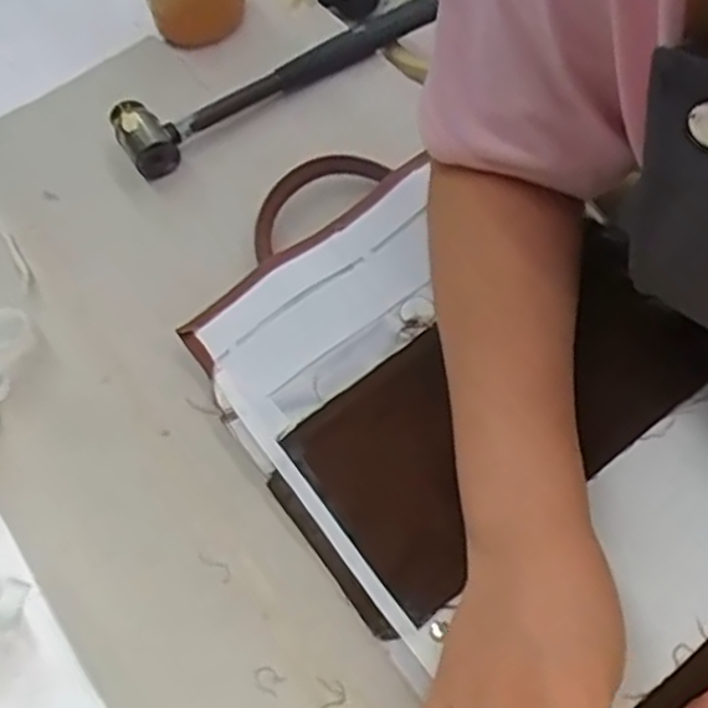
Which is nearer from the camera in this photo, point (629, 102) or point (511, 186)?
point (629, 102)

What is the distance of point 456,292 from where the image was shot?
1.309 feet

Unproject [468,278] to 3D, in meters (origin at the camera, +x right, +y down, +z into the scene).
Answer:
(0.058, -0.037, 0.395)

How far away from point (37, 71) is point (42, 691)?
2.434 ft

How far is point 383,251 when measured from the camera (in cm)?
48.0

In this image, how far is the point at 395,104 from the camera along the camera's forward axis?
0.597 m

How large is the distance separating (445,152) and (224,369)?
17.5cm

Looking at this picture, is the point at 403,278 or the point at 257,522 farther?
the point at 403,278

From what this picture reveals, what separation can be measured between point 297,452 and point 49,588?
14.3 centimetres

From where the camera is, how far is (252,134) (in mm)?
558

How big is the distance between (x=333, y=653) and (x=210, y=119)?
1.166ft

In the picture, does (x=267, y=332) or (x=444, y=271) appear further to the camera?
(x=267, y=332)

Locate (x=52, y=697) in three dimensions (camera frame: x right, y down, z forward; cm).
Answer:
(-14.5, 16.6, 40.0)

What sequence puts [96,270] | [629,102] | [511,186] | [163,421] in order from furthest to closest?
[96,270]
[163,421]
[511,186]
[629,102]

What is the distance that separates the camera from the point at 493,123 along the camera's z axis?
0.350 m

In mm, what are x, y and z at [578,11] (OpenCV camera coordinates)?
(79, -121, 278)

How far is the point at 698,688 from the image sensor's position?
1.117ft

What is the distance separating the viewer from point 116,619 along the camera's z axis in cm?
41.2

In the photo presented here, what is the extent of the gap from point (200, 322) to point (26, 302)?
119mm

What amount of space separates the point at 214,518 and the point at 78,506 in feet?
0.249

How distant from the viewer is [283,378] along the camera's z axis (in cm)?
45.0

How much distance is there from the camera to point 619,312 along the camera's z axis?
431 millimetres

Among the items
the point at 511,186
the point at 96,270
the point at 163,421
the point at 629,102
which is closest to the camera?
the point at 629,102
